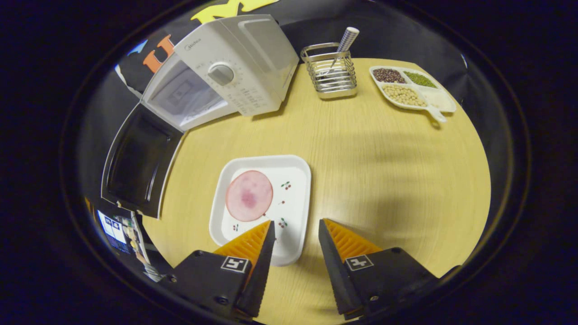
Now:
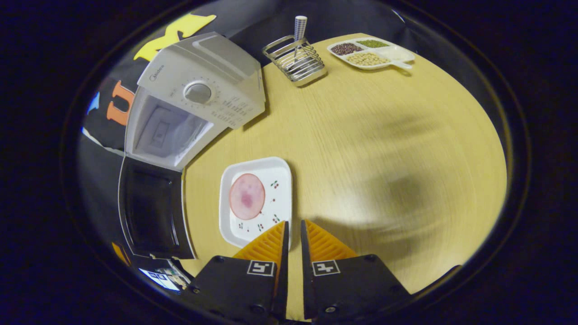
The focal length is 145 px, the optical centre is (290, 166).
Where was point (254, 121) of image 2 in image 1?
[265, 116]
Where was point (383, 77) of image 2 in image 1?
[409, 121]
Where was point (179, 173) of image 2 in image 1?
[180, 133]
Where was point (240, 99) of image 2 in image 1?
[258, 91]
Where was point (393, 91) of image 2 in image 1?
[409, 139]
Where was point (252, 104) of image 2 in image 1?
[267, 100]
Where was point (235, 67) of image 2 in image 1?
[269, 58]
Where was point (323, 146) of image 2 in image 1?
[311, 166]
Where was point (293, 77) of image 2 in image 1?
[319, 87]
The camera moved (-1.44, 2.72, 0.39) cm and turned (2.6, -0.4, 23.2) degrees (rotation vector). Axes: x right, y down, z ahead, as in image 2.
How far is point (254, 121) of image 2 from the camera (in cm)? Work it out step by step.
Match in image 1: (265, 116)
Lens distortion: too large to triangulate
Depth by eye ≈ 27.3 cm
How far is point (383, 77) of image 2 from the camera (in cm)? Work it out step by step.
Match in image 1: (409, 121)
Lens distortion: too large to triangulate
Depth by eye ≈ 14.9 cm
